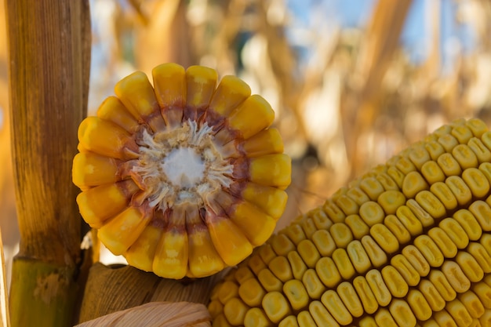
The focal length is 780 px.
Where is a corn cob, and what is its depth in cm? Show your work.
Location: (181, 172)
Opposite edges: (79, 139), (285, 205)
Span in pixels = √((285 − 79)² + (205 − 139)²) = 216 px
True span ≈ 5.0 cm
Depth = focal length × true span ÷ span in pixels = 780 × 5.0 ÷ 216 = 18.1 cm
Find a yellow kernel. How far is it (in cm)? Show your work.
Location: (123, 230)
Opposite edges: (106, 245), (143, 212)
Span in pixels = √((143 − 106)² + (245 − 212)²) = 50 px
True span ≈ 1.1 cm
Depth = focal length × true span ÷ span in pixels = 780 × 1.1 ÷ 50 = 17.2 cm
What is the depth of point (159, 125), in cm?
18.2
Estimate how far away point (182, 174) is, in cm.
17.9
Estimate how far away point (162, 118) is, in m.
0.183
